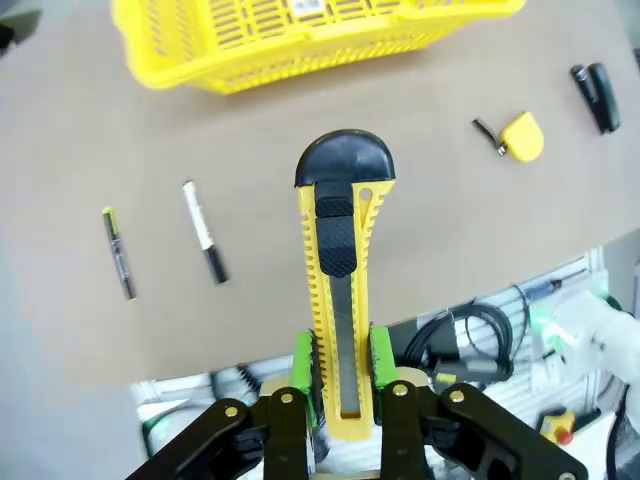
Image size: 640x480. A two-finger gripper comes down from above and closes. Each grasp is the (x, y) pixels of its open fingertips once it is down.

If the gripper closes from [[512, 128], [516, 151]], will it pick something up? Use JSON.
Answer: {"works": false, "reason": "too_narrow"}

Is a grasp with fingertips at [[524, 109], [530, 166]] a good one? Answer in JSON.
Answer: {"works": true}

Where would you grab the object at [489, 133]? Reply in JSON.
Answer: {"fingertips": [[508, 112], [519, 168]]}

